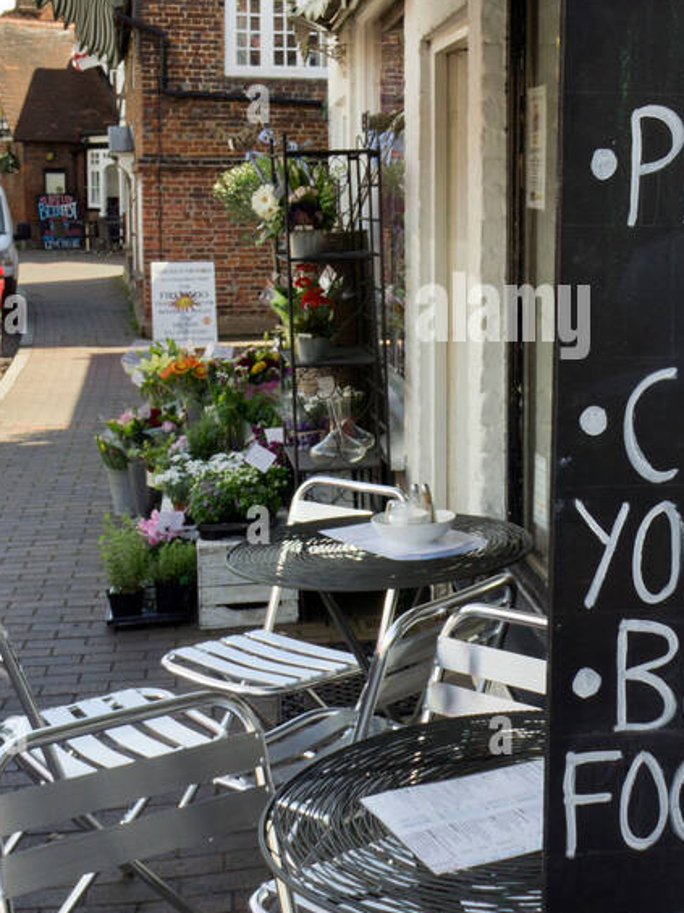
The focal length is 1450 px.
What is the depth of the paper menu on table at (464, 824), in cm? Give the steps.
Edge pixels: (362, 804), (544, 766)
True size ≈ 31.2 cm
Size in the image = √((544 − 362)² + (804 − 766)²) = 186 px
Distance from the camera = focal length × true size / size in the image = 1450 × 31.2 / 186 = 243.2 cm
